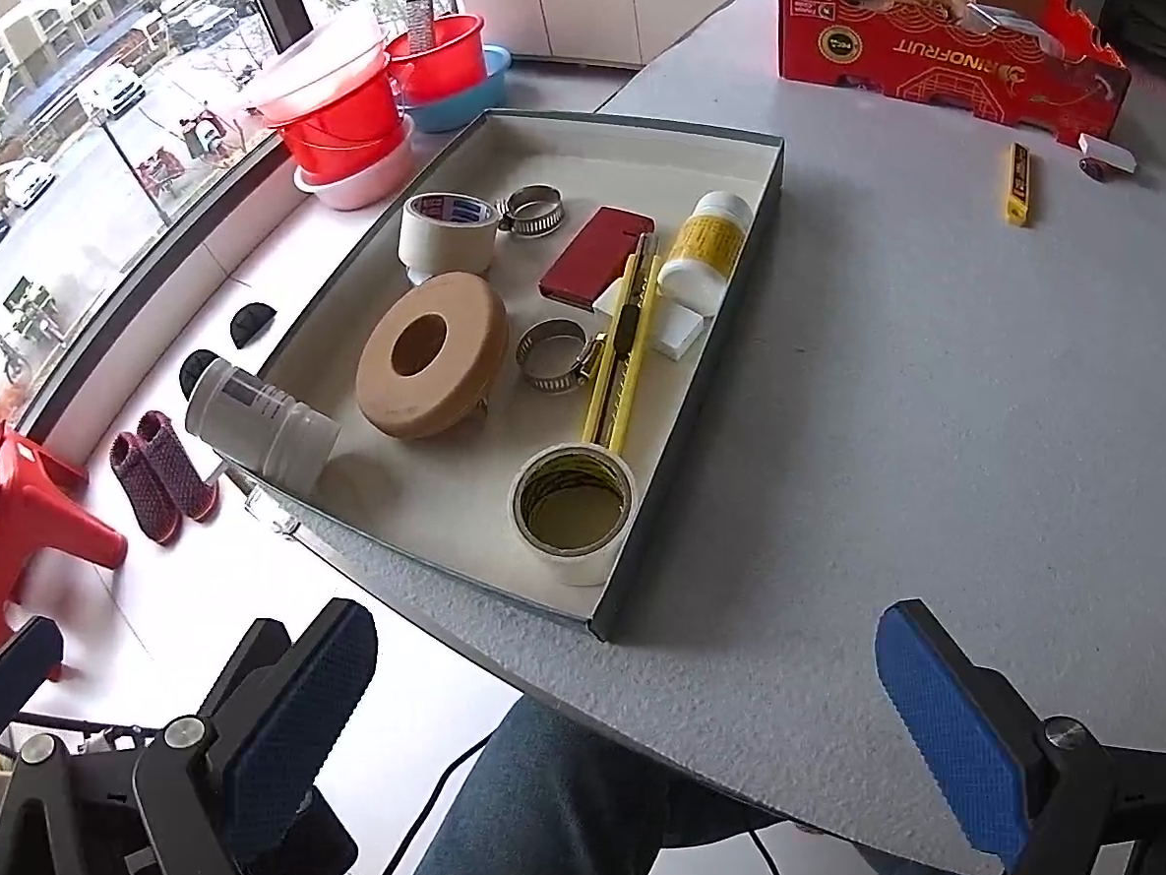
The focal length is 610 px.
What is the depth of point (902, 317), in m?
0.283
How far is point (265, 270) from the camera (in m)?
1.241
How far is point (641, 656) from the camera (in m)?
0.214
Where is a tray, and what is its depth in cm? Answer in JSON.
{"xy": [435, 500], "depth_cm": 25.3}
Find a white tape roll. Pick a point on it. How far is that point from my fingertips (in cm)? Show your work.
Where the fingertips would meet: pixel (630, 596), depth ≈ 12.9 cm
White tape roll: pixel (572, 500), depth ≈ 24.5 cm
Forward = object depth - fingertip depth = 24.5 - 12.9 = 11.6 cm
Right of the fingertips ≈ -2.3 cm
Down from the fingertips ≈ -0.8 cm
Distance = √(forward² + right² + down²) = √(11.6² + (-2.3)² + (-0.8)²) = 11.9 cm
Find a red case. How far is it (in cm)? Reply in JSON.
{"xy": [594, 260], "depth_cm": 30.0}
